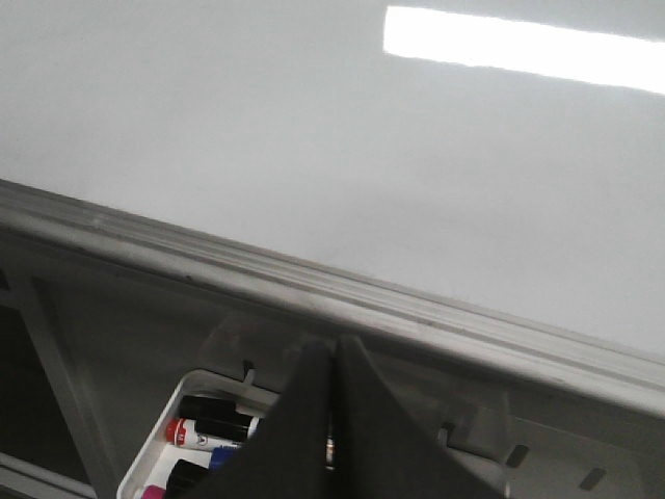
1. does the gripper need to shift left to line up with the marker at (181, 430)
yes
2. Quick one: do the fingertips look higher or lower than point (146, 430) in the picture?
higher
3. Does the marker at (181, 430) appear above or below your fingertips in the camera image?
below
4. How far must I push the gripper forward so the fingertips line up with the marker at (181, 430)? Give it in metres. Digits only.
0.141
